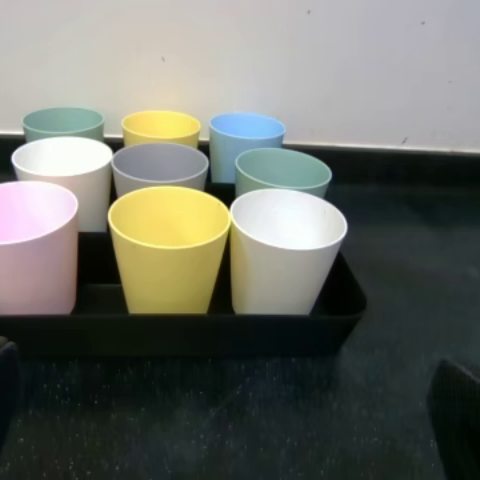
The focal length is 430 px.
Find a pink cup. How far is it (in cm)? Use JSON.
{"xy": [12, 224], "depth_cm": 28.0}
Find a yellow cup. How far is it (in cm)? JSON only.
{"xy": [168, 220], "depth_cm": 29.4}
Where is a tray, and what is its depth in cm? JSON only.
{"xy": [98, 332], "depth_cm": 26.3}
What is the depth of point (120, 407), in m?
0.250
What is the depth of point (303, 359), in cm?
29.0
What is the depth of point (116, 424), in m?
0.241
